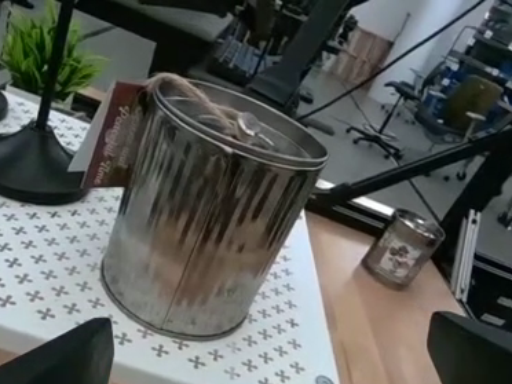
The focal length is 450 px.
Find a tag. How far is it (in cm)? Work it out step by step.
Position in the image: (102, 160)
Edges: (95, 187), (118, 82)
Size in pixels = √((118 − 95)² + (187 − 82)²) = 107 px
Actual size ≈ 4.7 cm
Depth = focal length × actual size / size in pixels = 450 × 4.7 / 107 = 19.8 cm
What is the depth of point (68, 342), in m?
0.090
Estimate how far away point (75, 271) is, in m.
0.206
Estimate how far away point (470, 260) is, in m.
0.715
